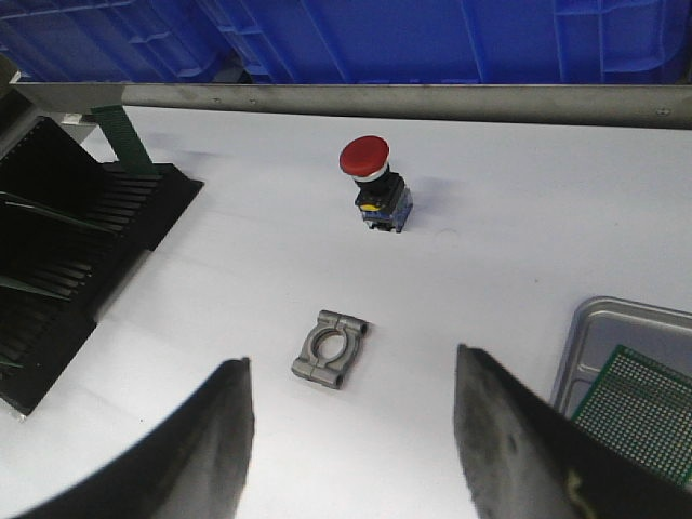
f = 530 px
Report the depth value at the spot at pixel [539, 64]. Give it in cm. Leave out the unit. 42.2
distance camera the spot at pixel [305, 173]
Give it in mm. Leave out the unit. 524
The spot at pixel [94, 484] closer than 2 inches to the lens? no
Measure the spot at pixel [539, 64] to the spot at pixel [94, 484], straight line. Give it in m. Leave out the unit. 0.435
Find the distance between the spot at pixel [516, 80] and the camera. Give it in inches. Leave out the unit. 17.5
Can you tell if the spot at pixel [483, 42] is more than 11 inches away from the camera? yes
